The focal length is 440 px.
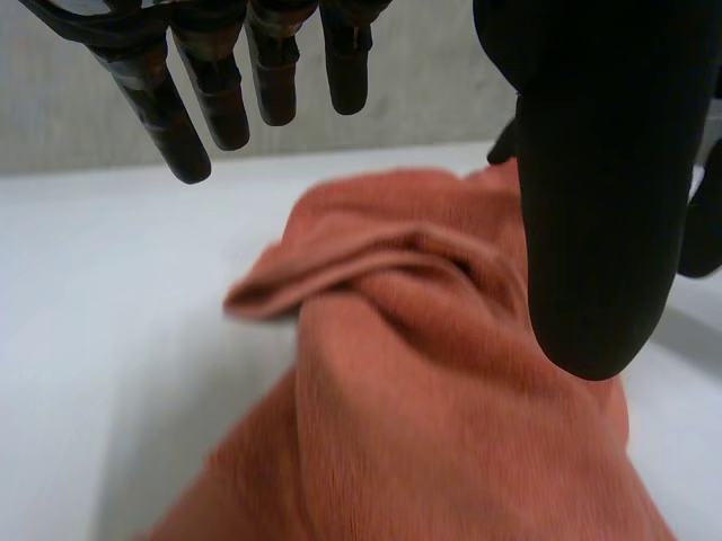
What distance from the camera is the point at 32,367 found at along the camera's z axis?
283 mm

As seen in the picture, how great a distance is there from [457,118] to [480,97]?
0.059 m

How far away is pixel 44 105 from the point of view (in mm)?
613

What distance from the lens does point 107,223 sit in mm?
484

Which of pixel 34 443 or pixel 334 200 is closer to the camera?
pixel 34 443

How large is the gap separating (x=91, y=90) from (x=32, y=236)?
0.286m

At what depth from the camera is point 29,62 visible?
0.588m

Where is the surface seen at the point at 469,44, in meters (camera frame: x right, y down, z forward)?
(0.194, -0.414, 0.791)

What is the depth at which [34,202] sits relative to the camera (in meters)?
0.544

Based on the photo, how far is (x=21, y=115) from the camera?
23.99 inches

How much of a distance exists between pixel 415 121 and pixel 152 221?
519 mm

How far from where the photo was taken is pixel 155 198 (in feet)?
1.843

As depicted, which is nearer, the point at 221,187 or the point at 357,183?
the point at 357,183

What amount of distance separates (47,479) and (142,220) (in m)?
0.329

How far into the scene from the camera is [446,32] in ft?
2.511

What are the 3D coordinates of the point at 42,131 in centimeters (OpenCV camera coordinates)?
(-45.6, -20.4, 62.6)

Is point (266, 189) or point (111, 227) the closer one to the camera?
point (111, 227)
